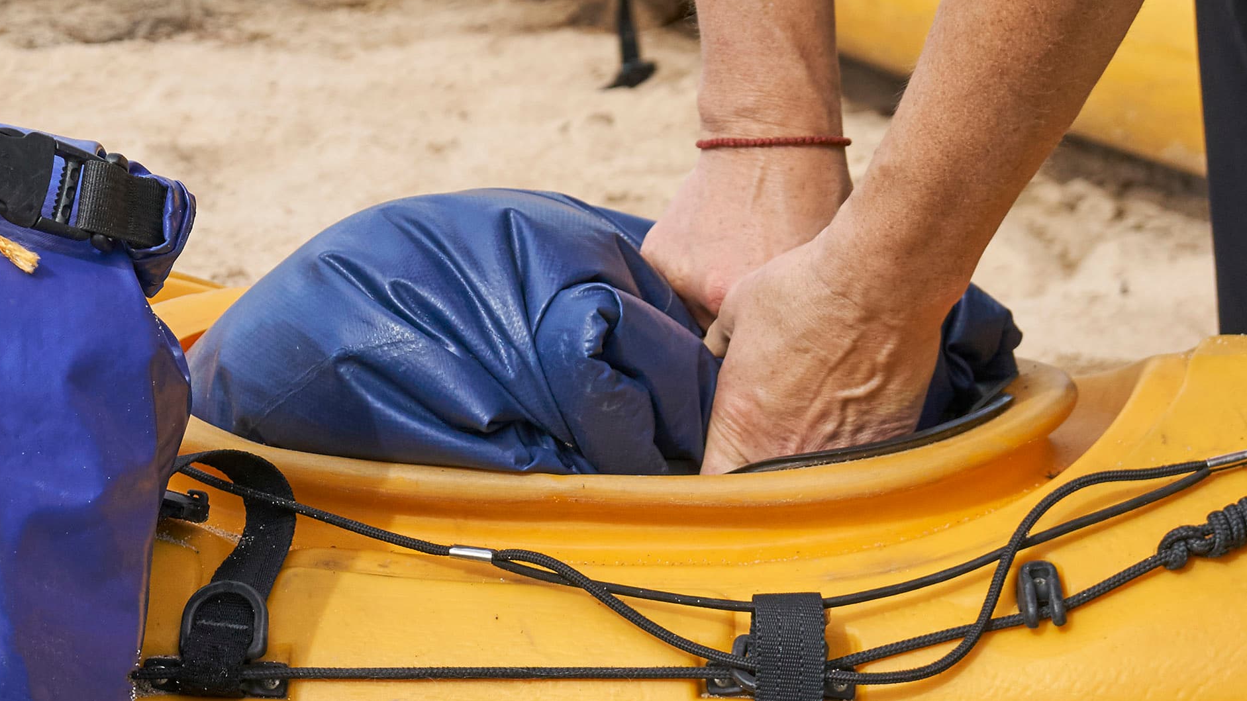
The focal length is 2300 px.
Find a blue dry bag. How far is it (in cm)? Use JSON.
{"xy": [499, 340], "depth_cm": 90.7}
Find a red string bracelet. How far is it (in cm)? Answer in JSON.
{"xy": [777, 140], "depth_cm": 99.8}
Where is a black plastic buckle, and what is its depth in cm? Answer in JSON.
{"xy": [23, 176], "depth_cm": 77.6}
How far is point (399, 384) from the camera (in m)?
0.93
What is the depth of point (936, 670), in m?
0.83
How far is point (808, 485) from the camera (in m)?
0.90
